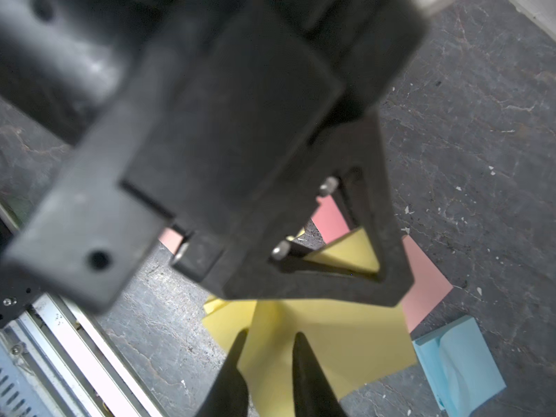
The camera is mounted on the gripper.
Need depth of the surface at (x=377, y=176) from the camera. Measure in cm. 7.2 centimetres
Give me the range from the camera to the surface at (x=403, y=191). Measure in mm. 312 millimetres
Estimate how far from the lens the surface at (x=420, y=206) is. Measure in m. 0.310 metres
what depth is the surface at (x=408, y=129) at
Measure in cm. 32.3 centimetres
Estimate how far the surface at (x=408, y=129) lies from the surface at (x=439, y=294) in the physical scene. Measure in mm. 202 millimetres
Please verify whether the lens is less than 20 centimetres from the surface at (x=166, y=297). no
